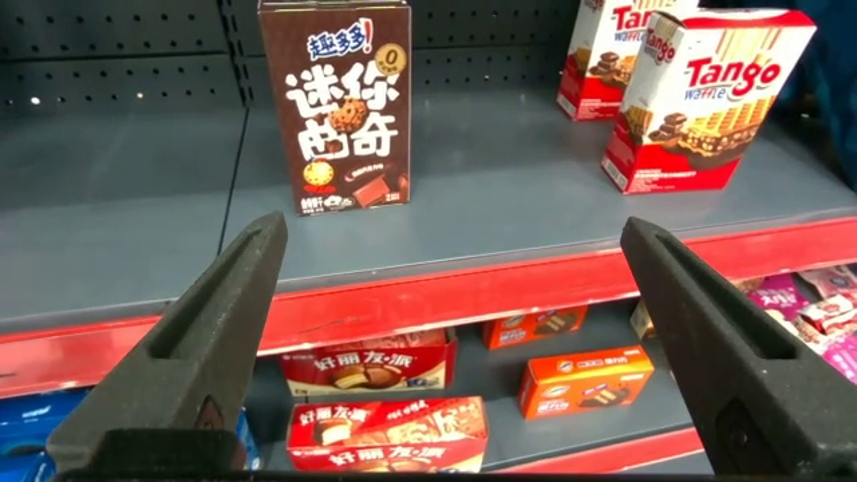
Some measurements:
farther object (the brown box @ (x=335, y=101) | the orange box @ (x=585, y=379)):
The orange box.
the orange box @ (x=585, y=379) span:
0.156 m.
